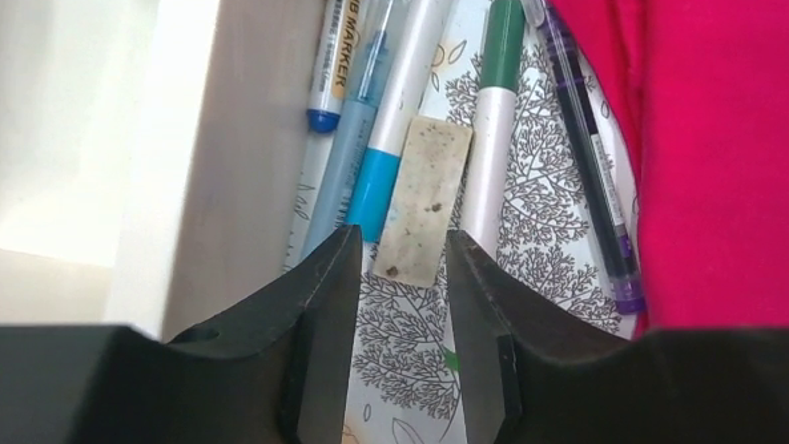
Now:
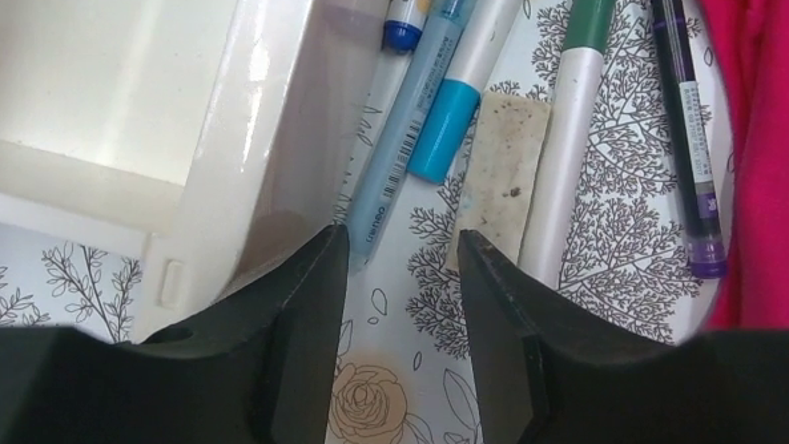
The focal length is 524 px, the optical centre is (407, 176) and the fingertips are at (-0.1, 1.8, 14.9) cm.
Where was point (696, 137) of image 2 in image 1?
[608, 184]
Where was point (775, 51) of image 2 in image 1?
[653, 105]
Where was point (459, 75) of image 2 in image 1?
[377, 142]
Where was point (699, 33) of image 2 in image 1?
[594, 89]
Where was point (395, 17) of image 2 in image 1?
[315, 106]
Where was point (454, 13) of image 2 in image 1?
[367, 97]
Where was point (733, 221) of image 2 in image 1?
[640, 259]
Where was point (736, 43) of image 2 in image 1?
[624, 98]
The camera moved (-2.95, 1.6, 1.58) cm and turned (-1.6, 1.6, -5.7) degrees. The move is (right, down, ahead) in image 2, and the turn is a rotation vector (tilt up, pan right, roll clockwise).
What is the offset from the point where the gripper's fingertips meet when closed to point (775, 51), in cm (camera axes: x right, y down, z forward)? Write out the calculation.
Same point in image 1: (653, 105)
Lens distortion: small
Without the rotation = (653, 105) rotated by (1.6, -1.6, 5.7) degrees = (643, 115)
Disparity in x = 643 - 775 = -132 px
Pixels from centre = 643 - 407 = 236 px
Depth = (focal length · move right - pixels from centre · move ahead) / disparity = (524 · (-2.95) - 236 · 1.58) / (-132) = (-1545.8 - 372.88) / (-132) = -1918.68 / (-132) = 14.5 cm
Right of the camera = (x - centre x) · depth / focal length = (775 - 407) · 14.5 / 524 = 10.2 cm
Down from the camera = (y - centre y) · depth / focal length = (51 - 176) · 14.5 / 524 = -3.5 cm
Offset = (right, down, depth) - fingertips = (10.2, -3.5, 14.5) - (-0.1, 1.8, 14.9) = (10.3, -5.3, -0.4) cm
Is that point where the fingertips would close? no
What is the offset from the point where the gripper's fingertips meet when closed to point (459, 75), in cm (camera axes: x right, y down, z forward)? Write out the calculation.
Same point in image 1: (377, 142)
Lens distortion: small
Without the rotation = (377, 142) rotated by (1.6, -1.6, 5.7) degrees = (367, 124)
Disparity in x = 367 - 459 = -92 px
Pixels from centre = 367 - 407 = -40 px
Depth = (focal length · move right - pixels from centre · move ahead) / disparity = (524 · (-2.95) - (-40) · 1.58) / (-92) = (-1545.8 - (-63.2)) / (-92) = -1482.6 / (-92) = 16.1 cm
Right of the camera = (x - centre x) · depth / focal length = (459 - 407) · 16.1 / 524 = 1.6 cm
Down from the camera = (y - centre y) · depth / focal length = (75 - 176) · 16.1 / 524 = -3.1 cm
Offset = (right, down, depth) - fingertips = (1.6, -3.1, 16.1) - (-0.1, 1.8, 14.9) = (1.7, -4.9, 1.2) cm
Is that point where the fingertips would close? no
